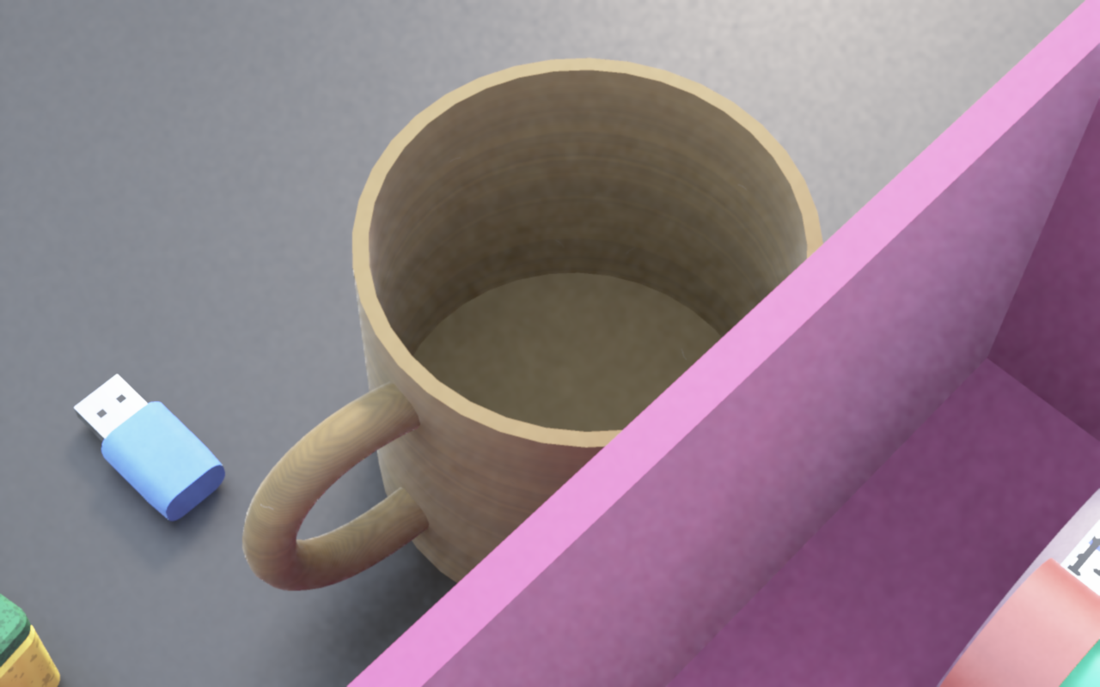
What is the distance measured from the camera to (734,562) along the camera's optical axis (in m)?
0.344

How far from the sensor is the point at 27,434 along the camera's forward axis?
0.399m

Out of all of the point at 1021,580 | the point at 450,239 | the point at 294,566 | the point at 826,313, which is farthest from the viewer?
the point at 450,239

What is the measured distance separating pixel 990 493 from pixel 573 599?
14.9 cm

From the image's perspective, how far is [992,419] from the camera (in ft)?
1.318

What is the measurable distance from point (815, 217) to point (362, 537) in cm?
10.9

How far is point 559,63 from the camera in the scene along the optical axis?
35.8cm

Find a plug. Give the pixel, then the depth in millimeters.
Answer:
(150, 448), 386 millimeters

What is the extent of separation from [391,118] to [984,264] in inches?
6.41

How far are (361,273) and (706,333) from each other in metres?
0.106

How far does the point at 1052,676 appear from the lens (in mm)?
260

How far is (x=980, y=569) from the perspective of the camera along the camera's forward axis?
0.383 m

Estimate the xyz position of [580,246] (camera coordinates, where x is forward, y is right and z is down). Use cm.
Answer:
(41.0, 0.7, -2.2)

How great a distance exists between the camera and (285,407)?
40.4cm

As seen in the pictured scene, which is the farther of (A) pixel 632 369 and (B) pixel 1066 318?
(A) pixel 632 369

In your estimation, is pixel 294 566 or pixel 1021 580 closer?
pixel 1021 580

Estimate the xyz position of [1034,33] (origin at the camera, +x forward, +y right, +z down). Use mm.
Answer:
(465, 124, -79)

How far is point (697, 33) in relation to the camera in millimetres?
463
